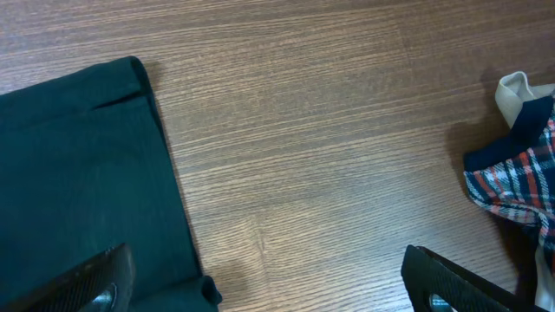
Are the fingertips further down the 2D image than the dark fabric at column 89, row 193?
yes
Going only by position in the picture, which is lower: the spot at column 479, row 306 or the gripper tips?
the spot at column 479, row 306
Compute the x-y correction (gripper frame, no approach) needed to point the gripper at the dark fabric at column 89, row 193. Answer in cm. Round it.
left: 15 cm and down: 5 cm
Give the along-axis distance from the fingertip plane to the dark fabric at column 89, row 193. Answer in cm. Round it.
12 cm
